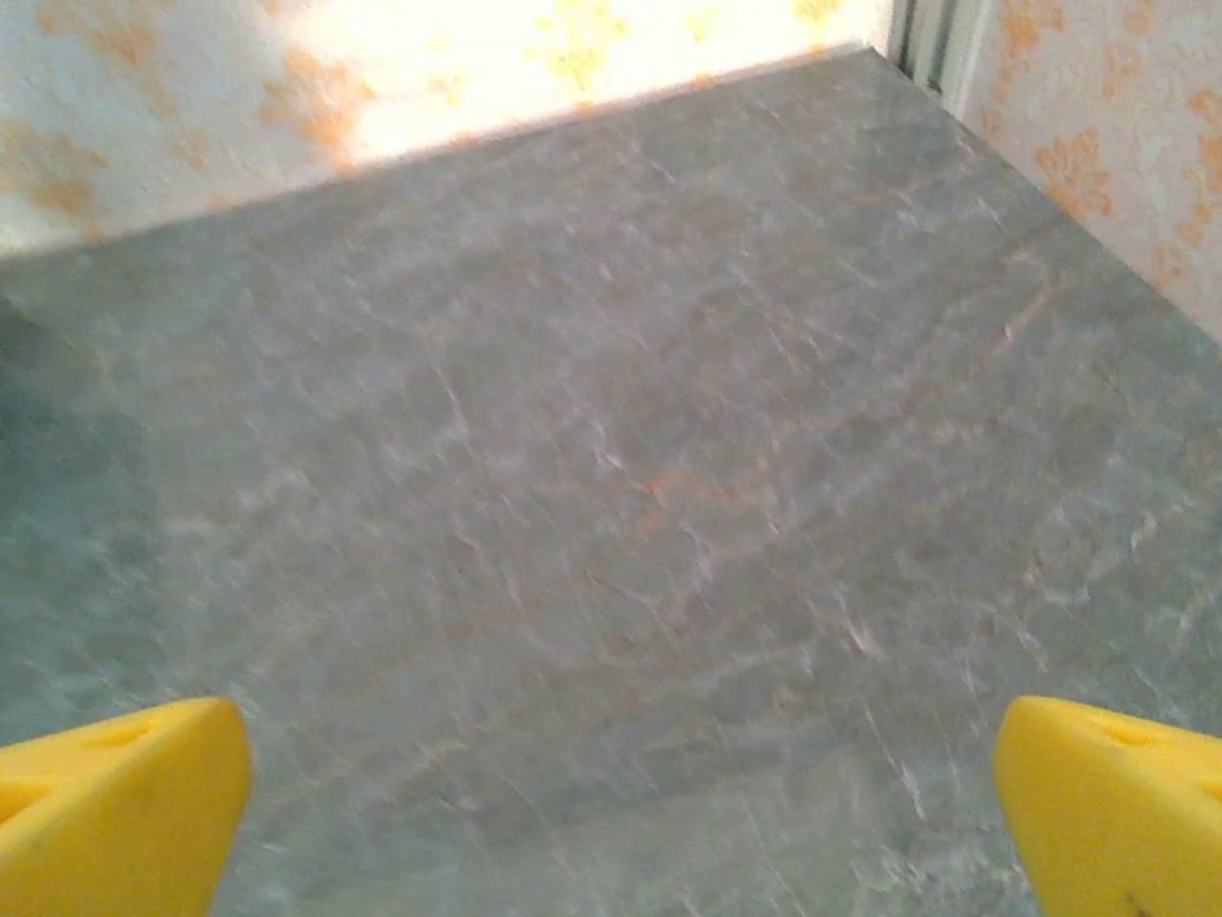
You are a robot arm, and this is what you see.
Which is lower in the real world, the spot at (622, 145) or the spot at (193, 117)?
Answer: spot at (622, 145)
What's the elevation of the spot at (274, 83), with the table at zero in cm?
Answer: 4.9
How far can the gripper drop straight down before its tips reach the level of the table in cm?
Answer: 11.4
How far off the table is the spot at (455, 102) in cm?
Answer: 1.8
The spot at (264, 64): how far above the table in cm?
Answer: 5.9
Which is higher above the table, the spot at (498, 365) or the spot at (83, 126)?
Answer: spot at (83, 126)
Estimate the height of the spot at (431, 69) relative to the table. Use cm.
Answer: 3.7
